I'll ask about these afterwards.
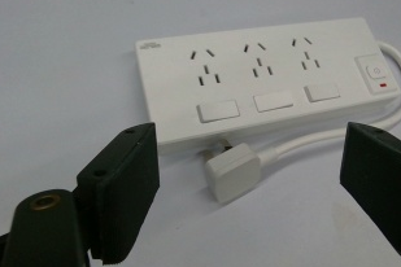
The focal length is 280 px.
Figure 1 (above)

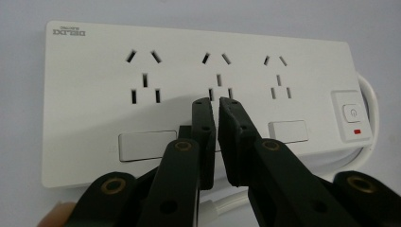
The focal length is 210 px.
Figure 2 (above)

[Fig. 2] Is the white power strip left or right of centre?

Left.

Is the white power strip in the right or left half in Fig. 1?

Right.

